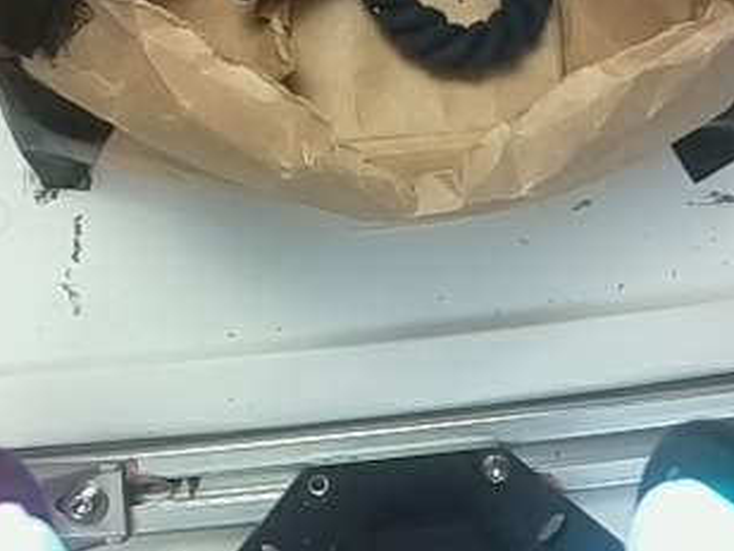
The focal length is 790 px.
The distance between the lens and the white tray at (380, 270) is 0.280 meters.
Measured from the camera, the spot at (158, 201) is 0.277 meters away.
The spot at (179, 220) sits 0.277 meters from the camera.
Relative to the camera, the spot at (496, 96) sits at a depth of 0.281 meters.
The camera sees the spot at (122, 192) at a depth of 0.276 meters.
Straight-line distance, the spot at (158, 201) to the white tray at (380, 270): 0.083 meters.
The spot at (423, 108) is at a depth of 0.279 meters.
